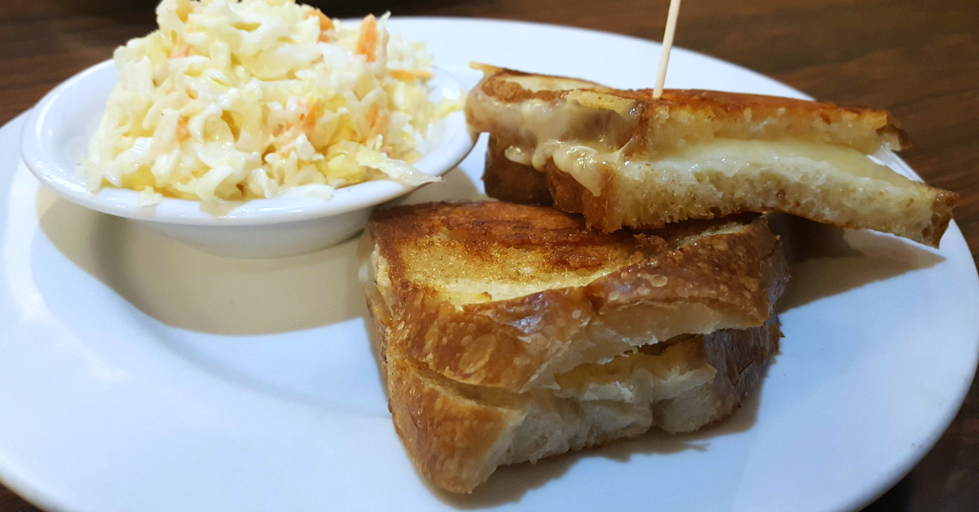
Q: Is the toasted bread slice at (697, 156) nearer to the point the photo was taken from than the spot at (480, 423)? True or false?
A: False.
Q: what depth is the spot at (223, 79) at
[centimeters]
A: 19.9 cm.
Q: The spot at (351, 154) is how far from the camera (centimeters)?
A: 20.6 cm.
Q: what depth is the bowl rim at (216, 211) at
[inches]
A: 7.2 in.
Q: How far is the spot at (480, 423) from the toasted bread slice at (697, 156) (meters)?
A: 0.082 m.
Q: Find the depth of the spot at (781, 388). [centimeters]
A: 16.8 cm.
